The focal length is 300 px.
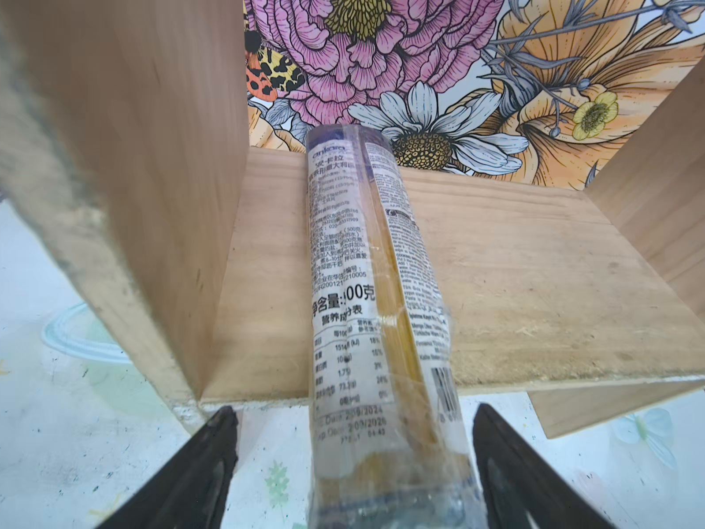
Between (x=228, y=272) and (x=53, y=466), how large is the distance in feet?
0.887

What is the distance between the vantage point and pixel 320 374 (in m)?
0.130

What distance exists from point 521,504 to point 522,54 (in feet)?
1.556

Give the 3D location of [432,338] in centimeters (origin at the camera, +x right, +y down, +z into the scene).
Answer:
(3.7, 3.2, 13.9)

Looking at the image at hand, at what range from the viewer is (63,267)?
0.066 metres

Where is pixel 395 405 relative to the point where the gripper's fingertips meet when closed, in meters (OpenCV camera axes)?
(0.016, 0.003, 0.021)

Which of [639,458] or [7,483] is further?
[639,458]

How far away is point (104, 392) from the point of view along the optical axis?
31.5 cm

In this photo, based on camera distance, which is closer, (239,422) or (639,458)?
(239,422)

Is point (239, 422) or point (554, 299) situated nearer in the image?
point (554, 299)

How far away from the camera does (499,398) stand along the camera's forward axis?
40.2 cm

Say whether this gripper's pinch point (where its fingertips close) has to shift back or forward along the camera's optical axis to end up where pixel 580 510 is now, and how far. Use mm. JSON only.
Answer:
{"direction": "back", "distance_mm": 37}

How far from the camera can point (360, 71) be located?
1.349 ft

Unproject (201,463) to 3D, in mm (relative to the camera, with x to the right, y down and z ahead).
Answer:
(-36, 45, 74)

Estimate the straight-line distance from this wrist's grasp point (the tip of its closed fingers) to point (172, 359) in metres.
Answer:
0.065

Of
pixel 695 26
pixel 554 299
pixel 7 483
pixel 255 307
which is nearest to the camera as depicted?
pixel 255 307

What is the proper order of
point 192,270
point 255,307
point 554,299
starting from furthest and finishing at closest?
point 554,299 → point 255,307 → point 192,270

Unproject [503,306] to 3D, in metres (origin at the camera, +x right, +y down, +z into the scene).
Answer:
(0.106, 0.027, 0.208)

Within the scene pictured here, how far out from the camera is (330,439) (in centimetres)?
11.2

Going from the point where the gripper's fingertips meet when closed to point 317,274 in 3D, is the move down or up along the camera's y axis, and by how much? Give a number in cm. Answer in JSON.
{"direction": "up", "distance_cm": 4.3}

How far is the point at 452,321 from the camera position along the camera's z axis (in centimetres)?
19.2

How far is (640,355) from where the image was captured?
0.207 metres

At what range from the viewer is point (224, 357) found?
0.490 ft

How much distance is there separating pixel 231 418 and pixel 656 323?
308 millimetres

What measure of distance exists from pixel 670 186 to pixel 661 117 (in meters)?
0.064

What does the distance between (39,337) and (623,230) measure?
24.82 inches

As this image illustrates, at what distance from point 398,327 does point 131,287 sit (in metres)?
0.100
